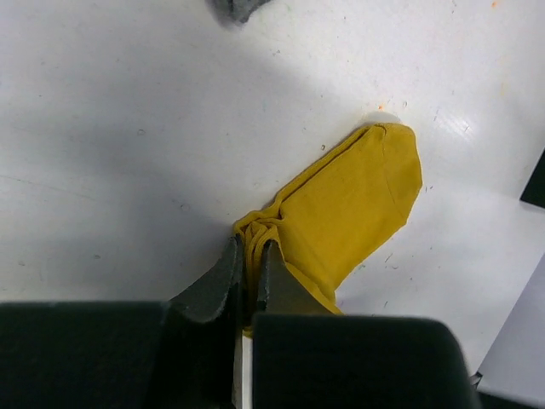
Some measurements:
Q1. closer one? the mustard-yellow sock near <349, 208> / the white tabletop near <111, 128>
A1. white tabletop

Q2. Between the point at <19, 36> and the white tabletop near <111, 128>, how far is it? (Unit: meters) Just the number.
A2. 0.032

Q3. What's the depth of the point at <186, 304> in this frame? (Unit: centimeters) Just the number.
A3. 7.6

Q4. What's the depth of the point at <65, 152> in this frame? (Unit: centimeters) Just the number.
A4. 10.3

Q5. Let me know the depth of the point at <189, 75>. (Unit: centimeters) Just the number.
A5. 11.6

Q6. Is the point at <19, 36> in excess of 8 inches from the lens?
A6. No.

